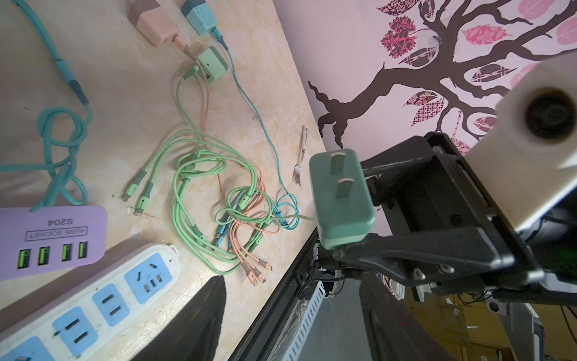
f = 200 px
If the gripper pulled the purple power strip at pixel (55,238) sideways toward itself, which way would the purple power strip at pixel (55,238) slide, left or right, from the camera's view? right
If this camera image were flipped horizontally once, which side of the teal adapter at pixel (203,15) would the purple power strip at pixel (55,238) be on: right or left? right
To make 'the purple power strip at pixel (55,238) is ___ the camera than the teal adapter at pixel (203,15)' false, which would you put in the blank, farther from or closer to? farther from
Would the purple power strip at pixel (55,238) lead if the teal adapter at pixel (203,15) and the purple power strip at pixel (55,238) got reeled in toward the camera together? yes
